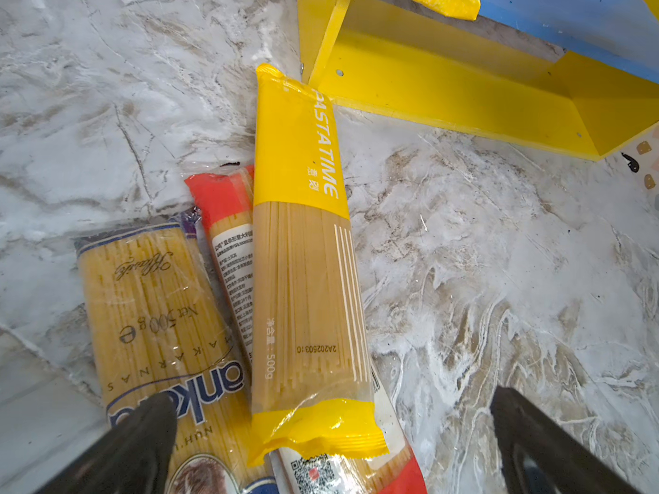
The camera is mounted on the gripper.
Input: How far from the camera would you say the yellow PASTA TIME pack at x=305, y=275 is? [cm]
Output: Approx. 22.3 cm.
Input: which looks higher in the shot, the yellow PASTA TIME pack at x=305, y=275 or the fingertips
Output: The yellow PASTA TIME pack at x=305, y=275.
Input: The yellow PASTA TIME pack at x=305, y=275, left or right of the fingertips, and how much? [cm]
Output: 1.9 cm to the left.
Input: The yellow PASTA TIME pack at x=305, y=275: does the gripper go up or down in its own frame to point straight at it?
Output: Down.
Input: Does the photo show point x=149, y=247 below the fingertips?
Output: No.
